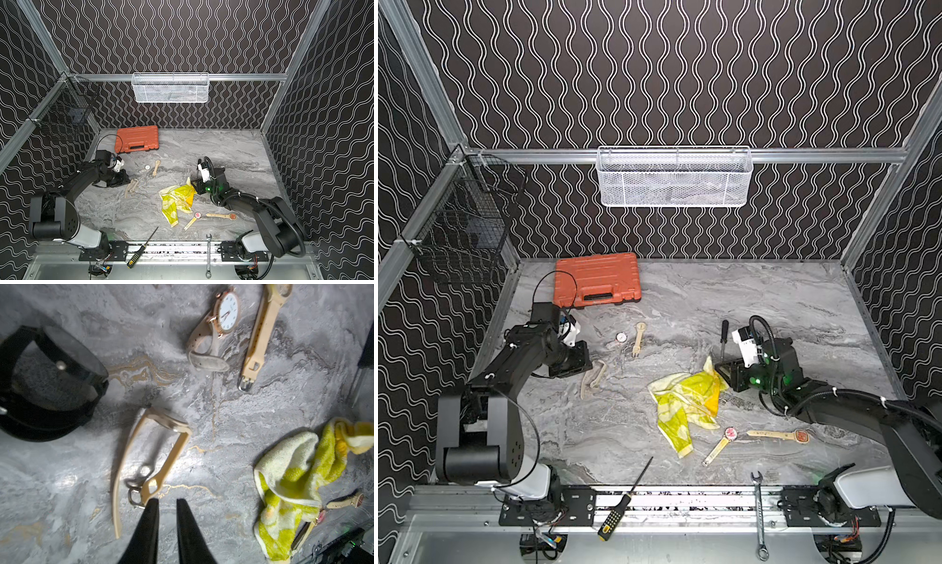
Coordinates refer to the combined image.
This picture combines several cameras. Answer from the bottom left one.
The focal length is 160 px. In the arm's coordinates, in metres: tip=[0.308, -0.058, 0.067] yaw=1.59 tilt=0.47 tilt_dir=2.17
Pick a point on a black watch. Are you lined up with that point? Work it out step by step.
Black watch: pixel (39, 384)
Going straight down, the gripper lands at: (142, 460)
Gap right in the image ≈ -0.068 m
Gap up in the image ≈ 0.066 m
Image right, in the arm's axes = (cos(yaw), sin(yaw)) = (cos(1.59), sin(1.59)) = (-0.019, 1.000)
Image up, in the arm's axes = (-sin(yaw), cos(yaw)) = (-1.000, -0.019)
Move = gap right × image right + gap up × image up = -0.068 × (-0.019, 1.000) + 0.066 × (-1.000, -0.019) = (-0.065, -0.069) m
Target = tip + move = (0.308, -0.058) + (-0.065, -0.069) = (0.243, -0.127) m
Distance to move = √((-0.065)² + (-0.069)²) = 0.095 m
Lined up (within 0.02 m)? 0.095 ≥ 0.02, so no
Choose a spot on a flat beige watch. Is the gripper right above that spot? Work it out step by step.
Flat beige watch: pixel (267, 320)
Going straight down, the gripper lands at: (142, 460)
Gap right in the image ≈ 0.125 m
Gap up in the image ≈ 0.121 m
Image right, in the arm's axes = (cos(yaw), sin(yaw)) = (cos(1.59), sin(1.59)) = (-0.019, 1.000)
Image up, in the arm's axes = (-sin(yaw), cos(yaw)) = (-1.000, -0.019)
Move = gap right × image right + gap up × image up = 0.125 × (-0.019, 1.000) + 0.121 × (-1.000, -0.019) = (-0.123, 0.123) m
Target = tip + move = (0.308, -0.058) + (-0.123, 0.123) = (0.185, 0.065) m
Distance to move = √((-0.123)² + 0.123²) = 0.174 m
Lined up (within 0.02 m)? 0.174 ≥ 0.02, so no
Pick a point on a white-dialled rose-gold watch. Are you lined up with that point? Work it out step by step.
White-dialled rose-gold watch: pixel (227, 313)
Going straight down, the gripper lands at: (142, 460)
Gap right in the image ≈ 0.076 m
Gap up in the image ≈ 0.121 m
Image right, in the arm's axes = (cos(yaw), sin(yaw)) = (cos(1.59), sin(1.59)) = (-0.019, 1.000)
Image up, in the arm's axes = (-sin(yaw), cos(yaw)) = (-1.000, -0.019)
Move = gap right × image right + gap up × image up = 0.076 × (-0.019, 1.000) + 0.121 × (-1.000, -0.019) = (-0.122, 0.074) m
Target = tip + move = (0.308, -0.058) + (-0.122, 0.074) = (0.186, 0.016) m
Distance to move = √((-0.122)² + 0.074²) = 0.143 m
Lined up (within 0.02 m)? 0.143 ≥ 0.02, so no
